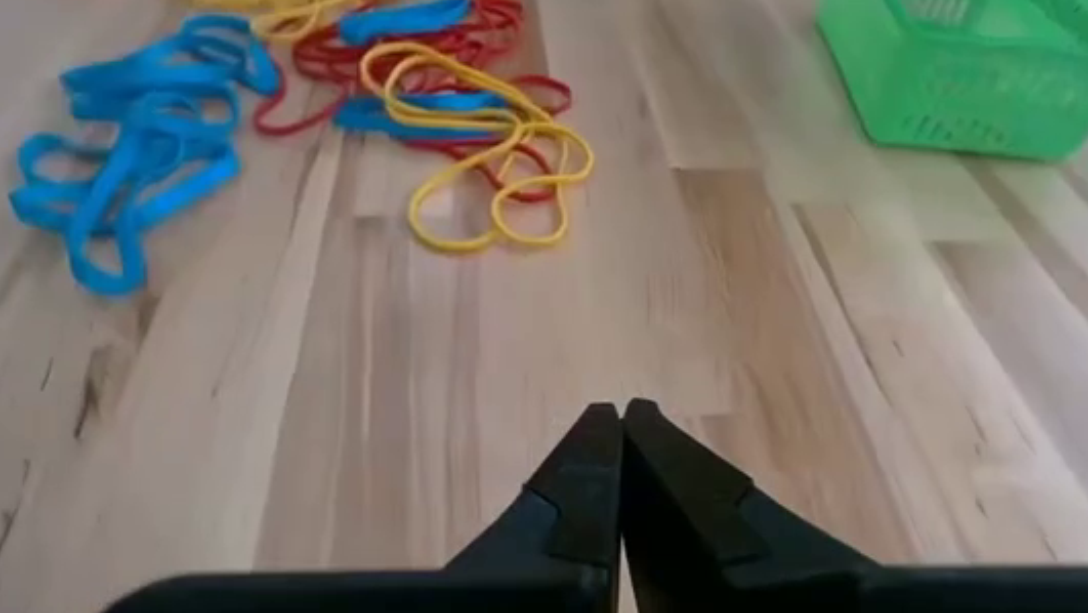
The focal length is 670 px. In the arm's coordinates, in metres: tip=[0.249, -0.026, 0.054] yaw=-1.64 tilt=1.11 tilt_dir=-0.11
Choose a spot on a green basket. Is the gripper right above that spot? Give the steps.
Green basket: at (996, 50)
Going straight down, the gripper lands at: (581, 586)
Offset right in the picture: about 0.155 m
Offset up in the picture: about 0.185 m
Picture right, in the arm's axes = (cos(yaw), sin(yaw)) = (cos(-1.64), sin(-1.64)) = (-0.069, -0.998)
Picture up, in the arm's axes = (-sin(yaw), cos(yaw)) = (0.998, -0.069)
Move = offset right * picture right + offset up * picture up = 0.155 * (-0.069, -0.998) + 0.185 * (0.998, -0.069) = (0.174, -0.167) m
Target = tip + move = (0.249, -0.026) + (0.174, -0.167) = (0.423, -0.193) m
Length of the move = sqrt(0.174^2 + (-0.167)^2) = 0.241 m
Lined up (within 0.02 m)? 0.241 >= 0.02, so no
